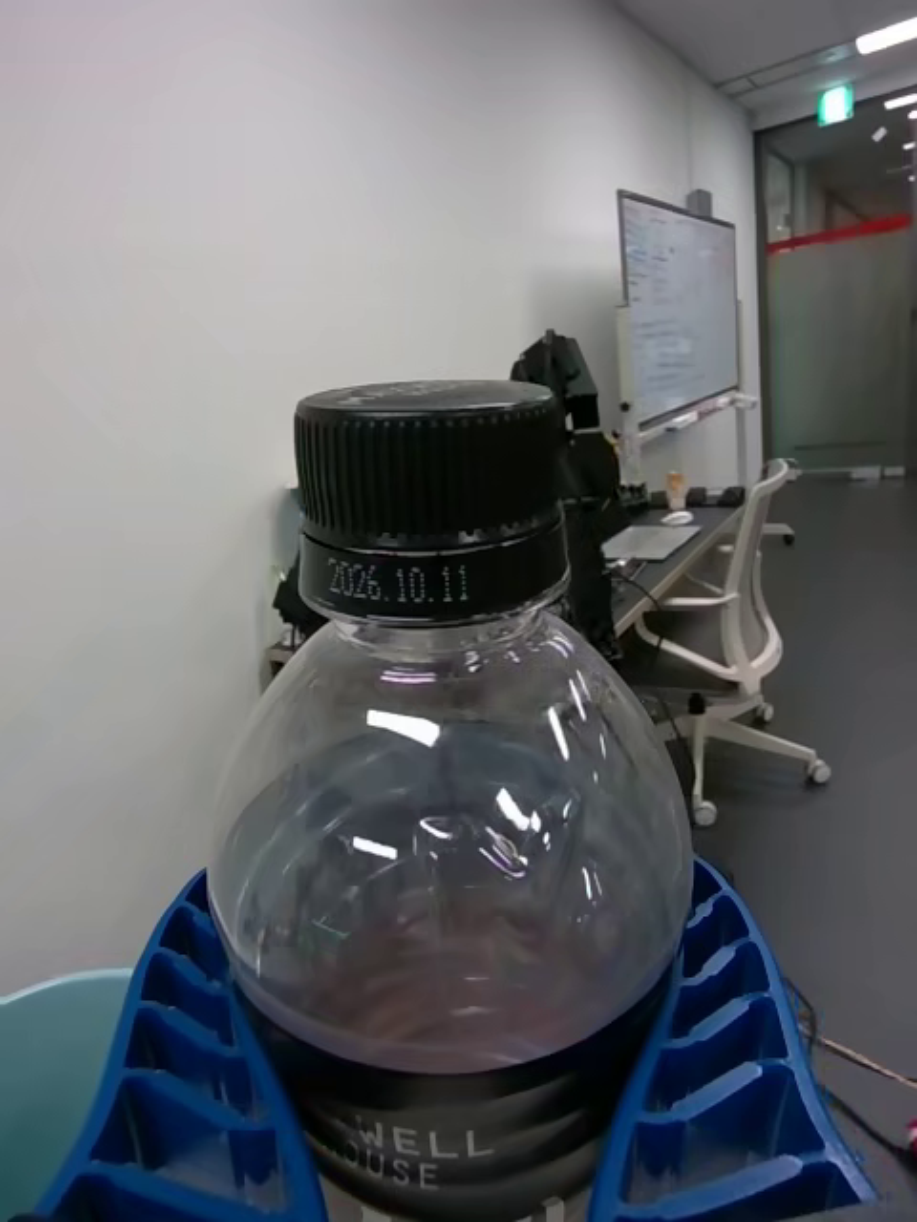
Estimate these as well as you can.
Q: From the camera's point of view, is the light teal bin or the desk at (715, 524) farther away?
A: the desk
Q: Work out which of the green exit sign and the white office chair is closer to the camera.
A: the white office chair
